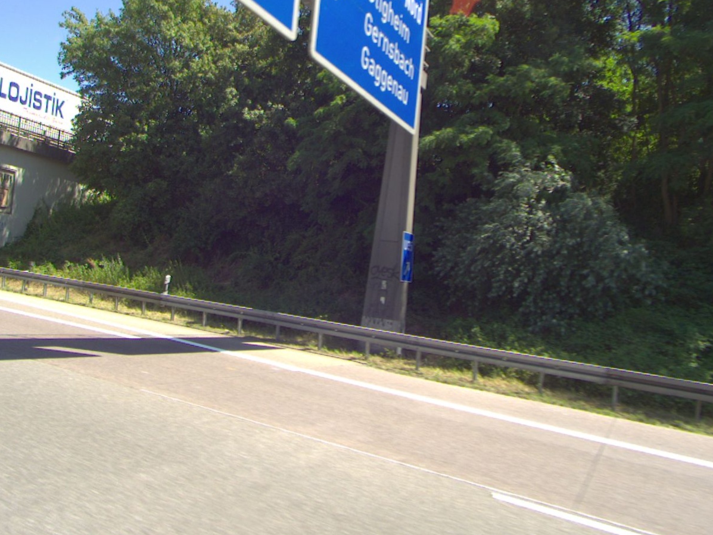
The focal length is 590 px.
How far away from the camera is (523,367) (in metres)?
12.2

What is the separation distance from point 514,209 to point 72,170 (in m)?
21.2

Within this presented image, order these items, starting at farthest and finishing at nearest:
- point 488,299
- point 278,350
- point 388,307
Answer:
point 488,299
point 388,307
point 278,350

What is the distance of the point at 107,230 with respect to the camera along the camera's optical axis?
25.7 meters

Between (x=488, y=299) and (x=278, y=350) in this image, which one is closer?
(x=278, y=350)

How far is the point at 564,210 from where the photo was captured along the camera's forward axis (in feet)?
50.4

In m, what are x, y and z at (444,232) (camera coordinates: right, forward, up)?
(2.94, 20.48, 1.15)

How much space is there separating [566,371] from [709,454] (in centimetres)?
341

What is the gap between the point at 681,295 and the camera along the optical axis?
16.3m

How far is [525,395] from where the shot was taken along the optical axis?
11823 mm

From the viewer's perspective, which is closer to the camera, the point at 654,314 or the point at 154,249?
the point at 654,314

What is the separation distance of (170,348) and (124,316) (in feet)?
22.2

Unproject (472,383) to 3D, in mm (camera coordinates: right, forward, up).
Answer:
(2432, 12816, -2387)

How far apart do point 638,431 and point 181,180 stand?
71.2 feet

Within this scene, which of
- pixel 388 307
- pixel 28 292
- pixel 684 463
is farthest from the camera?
pixel 28 292

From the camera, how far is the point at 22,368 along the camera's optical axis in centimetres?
727

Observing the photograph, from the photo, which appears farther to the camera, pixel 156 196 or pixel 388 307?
pixel 156 196

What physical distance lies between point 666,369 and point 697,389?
2978 mm

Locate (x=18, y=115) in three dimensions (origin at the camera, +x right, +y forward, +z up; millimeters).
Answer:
(-18778, 31128, 8158)

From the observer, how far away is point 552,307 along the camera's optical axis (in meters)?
15.9

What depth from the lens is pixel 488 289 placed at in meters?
17.0

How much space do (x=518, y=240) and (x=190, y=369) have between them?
10.3 meters

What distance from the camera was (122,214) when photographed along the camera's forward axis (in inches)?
979
